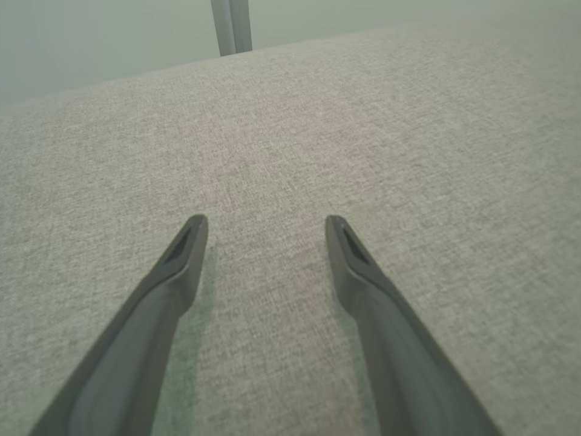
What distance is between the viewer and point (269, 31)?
1.833ft

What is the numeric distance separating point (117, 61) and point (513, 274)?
0.590 m

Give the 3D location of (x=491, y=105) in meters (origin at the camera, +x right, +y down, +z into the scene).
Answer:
(0.110, -0.062, 0.170)

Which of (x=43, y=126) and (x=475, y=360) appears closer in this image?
(x=475, y=360)

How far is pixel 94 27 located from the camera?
41.5 centimetres

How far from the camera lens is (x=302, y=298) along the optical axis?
0.096 metres

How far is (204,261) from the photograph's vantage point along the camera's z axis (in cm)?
10.3

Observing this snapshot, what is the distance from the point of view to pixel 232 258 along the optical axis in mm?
104

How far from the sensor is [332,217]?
0.343 feet

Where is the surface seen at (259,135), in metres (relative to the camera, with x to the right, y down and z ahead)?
(-0.016, -0.042, 0.151)

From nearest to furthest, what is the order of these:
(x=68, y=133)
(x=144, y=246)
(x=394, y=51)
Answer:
(x=144, y=246)
(x=68, y=133)
(x=394, y=51)

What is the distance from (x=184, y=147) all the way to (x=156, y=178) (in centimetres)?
2.5

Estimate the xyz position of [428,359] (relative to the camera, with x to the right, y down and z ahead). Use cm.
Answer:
(2.9, 2.9, 6.5)

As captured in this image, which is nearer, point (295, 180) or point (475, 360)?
point (475, 360)

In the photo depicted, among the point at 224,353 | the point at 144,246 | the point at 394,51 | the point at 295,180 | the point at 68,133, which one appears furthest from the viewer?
the point at 394,51

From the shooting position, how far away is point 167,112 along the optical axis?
0.169 metres

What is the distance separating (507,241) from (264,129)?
0.114 m

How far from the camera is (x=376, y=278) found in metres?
0.083

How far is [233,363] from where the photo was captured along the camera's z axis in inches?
3.27

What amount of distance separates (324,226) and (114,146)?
0.392ft

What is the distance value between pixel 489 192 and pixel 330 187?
0.063 meters

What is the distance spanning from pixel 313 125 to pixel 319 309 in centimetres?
9.9

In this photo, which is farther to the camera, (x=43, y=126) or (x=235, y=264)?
(x=43, y=126)
